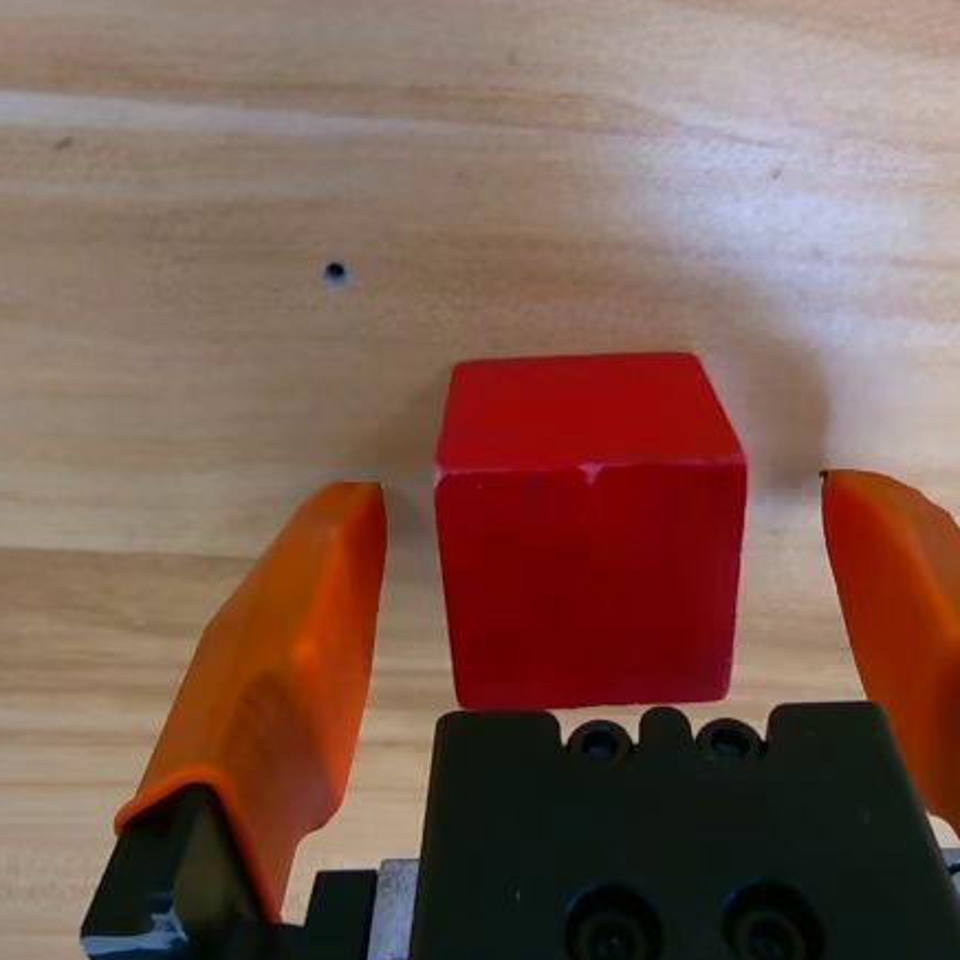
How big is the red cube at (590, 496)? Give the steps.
Physical size ≈ 5.3 cm
Edge pixels: (584, 358), (599, 703)
Apparent size = √((599 − 584)² + (703 − 358)²) = 345 px
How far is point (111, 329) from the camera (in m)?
0.139
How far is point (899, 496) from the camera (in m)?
0.127
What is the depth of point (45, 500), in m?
0.153
